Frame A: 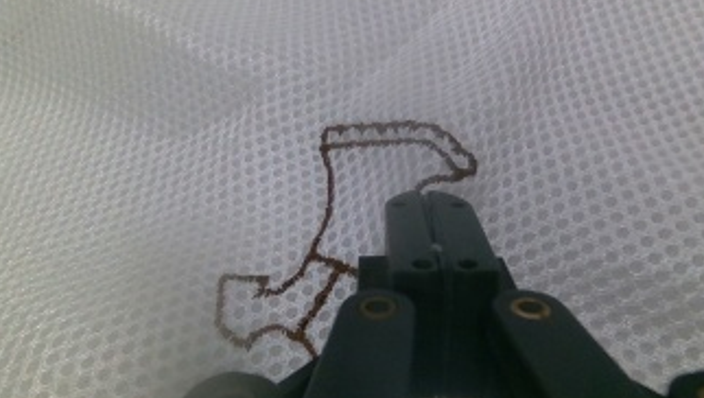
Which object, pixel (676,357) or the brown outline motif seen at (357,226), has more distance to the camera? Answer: the brown outline motif seen at (357,226)
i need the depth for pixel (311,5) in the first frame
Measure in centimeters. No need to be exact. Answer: approx. 18cm
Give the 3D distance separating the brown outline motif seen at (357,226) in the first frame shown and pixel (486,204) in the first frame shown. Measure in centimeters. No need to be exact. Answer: approx. 3cm
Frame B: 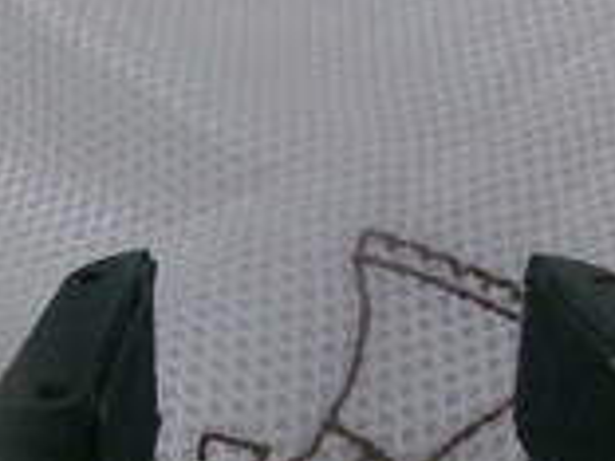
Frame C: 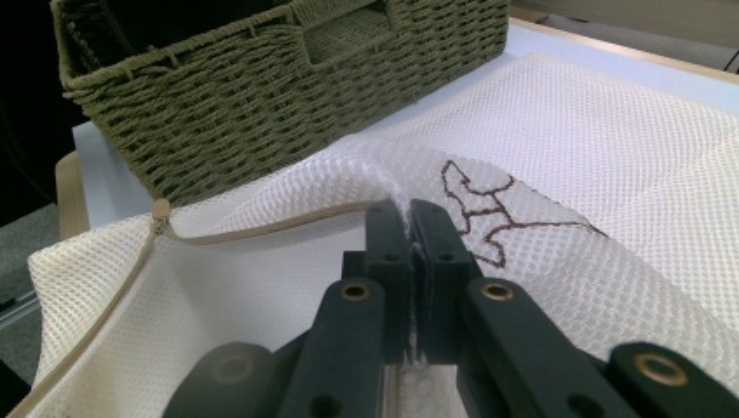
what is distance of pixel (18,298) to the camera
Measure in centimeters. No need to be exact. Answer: approx. 119cm
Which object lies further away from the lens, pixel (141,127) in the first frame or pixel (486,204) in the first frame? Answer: pixel (141,127) in the first frame
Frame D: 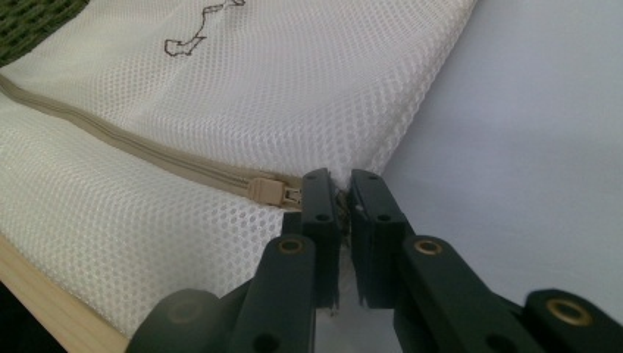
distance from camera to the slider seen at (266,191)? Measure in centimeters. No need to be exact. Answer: approx. 13cm
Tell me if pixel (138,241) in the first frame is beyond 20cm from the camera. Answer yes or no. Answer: no
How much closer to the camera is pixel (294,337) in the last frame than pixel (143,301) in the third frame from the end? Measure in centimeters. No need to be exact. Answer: 5cm
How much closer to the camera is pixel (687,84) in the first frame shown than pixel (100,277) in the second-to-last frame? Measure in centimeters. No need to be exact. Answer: 13cm
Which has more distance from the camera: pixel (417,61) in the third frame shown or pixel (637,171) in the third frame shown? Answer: pixel (417,61) in the third frame shown
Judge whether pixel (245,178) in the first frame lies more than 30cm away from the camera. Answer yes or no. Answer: no
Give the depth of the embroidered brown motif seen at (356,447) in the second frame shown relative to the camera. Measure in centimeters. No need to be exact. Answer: approx. 15cm
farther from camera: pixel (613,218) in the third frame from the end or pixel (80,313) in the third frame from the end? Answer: pixel (613,218) in the third frame from the end
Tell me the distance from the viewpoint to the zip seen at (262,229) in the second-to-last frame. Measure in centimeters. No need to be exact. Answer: approx. 23cm
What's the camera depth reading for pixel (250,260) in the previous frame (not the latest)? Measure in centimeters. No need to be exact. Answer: approx. 25cm
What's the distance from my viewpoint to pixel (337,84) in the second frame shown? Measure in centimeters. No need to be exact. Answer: approx. 21cm
